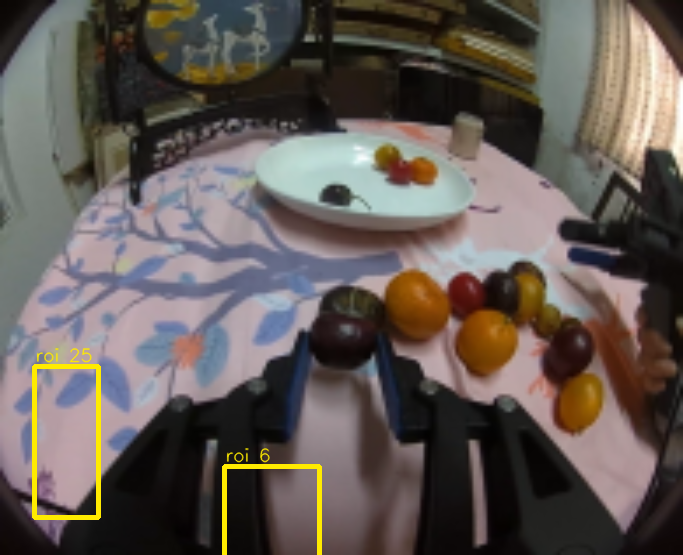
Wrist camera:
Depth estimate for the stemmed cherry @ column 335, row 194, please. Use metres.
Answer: 0.228 m
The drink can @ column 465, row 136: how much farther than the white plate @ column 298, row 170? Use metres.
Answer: 0.105 m
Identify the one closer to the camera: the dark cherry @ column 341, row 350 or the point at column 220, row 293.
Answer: The dark cherry @ column 341, row 350
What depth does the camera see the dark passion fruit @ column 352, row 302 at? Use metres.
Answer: 0.156 m
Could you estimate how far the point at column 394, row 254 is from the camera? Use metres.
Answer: 0.221 m
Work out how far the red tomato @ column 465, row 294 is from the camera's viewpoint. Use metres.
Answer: 0.167 m
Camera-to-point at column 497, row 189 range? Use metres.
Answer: 0.355 m
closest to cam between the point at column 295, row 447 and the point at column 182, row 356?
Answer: The point at column 295, row 447
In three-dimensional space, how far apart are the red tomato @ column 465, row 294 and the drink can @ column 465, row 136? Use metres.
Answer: 0.408 m
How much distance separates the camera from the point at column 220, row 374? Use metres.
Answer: 0.134 m
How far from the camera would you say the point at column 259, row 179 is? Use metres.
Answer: 0.234 m
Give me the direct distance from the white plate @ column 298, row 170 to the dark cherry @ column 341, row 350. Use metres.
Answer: 0.268 m
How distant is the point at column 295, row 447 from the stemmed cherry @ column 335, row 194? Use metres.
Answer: 0.198 m
